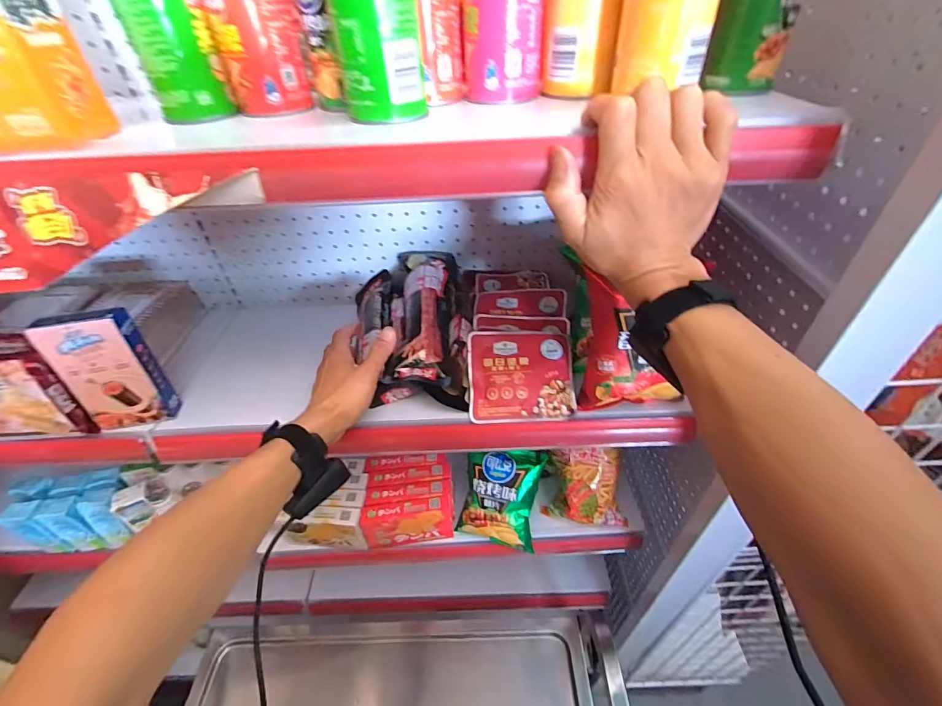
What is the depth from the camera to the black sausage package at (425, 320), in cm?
59.2
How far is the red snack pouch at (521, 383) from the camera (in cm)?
53.5
